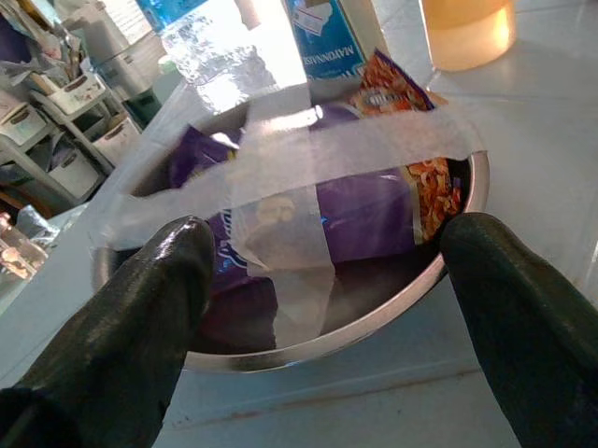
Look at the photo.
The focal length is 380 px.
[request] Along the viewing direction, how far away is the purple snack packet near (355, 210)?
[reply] 12.1 centimeters.
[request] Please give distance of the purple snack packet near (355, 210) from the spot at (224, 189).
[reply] 5.0 centimeters.
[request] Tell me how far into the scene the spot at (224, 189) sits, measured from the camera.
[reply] 14.0 centimeters.
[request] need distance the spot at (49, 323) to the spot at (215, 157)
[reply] 15.5 centimeters.
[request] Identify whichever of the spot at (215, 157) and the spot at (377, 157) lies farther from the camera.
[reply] The spot at (215, 157).
